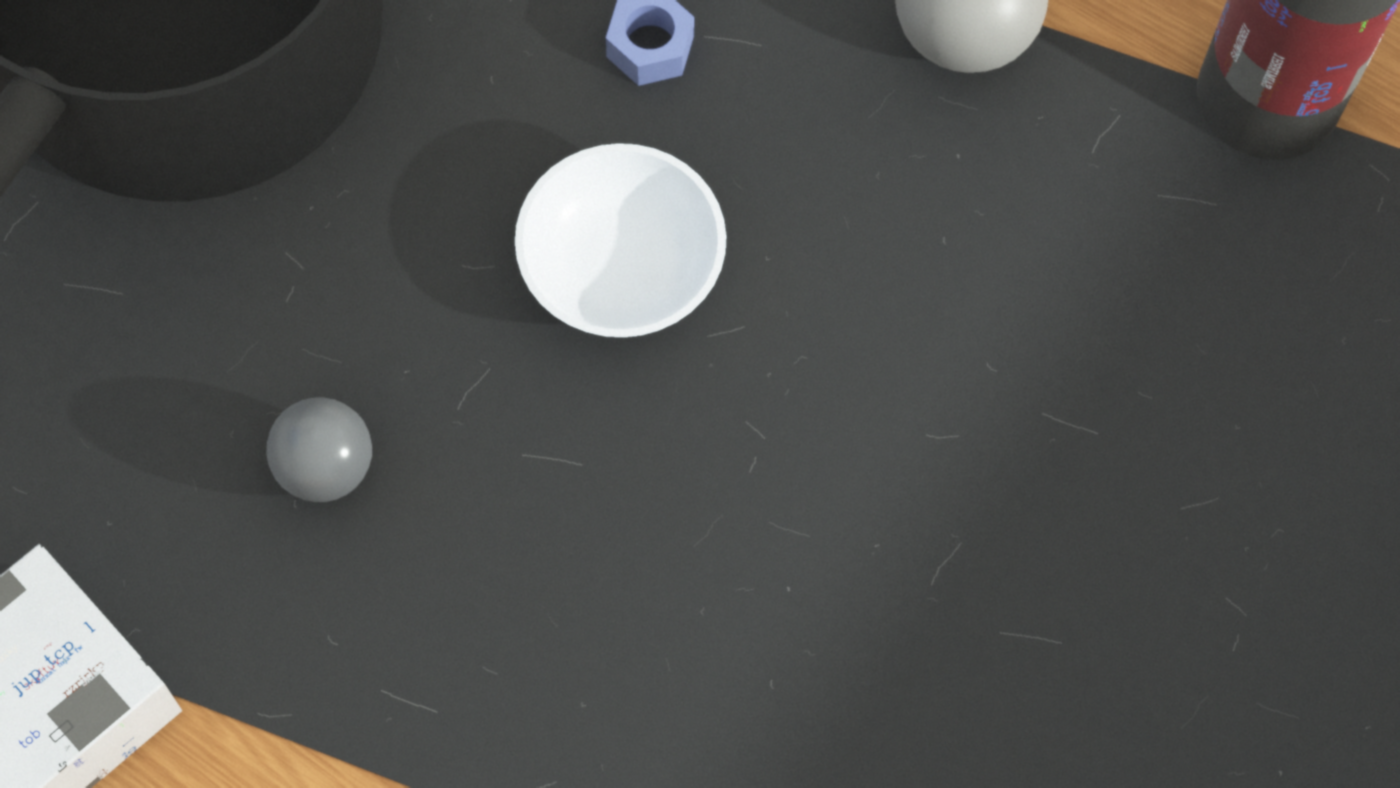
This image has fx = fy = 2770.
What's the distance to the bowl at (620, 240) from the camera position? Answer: 1105 millimetres
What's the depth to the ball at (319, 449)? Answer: 1035 millimetres
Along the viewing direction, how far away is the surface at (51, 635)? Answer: 1006 millimetres
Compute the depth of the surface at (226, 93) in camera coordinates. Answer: 1035 millimetres
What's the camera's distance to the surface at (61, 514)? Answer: 1066 millimetres
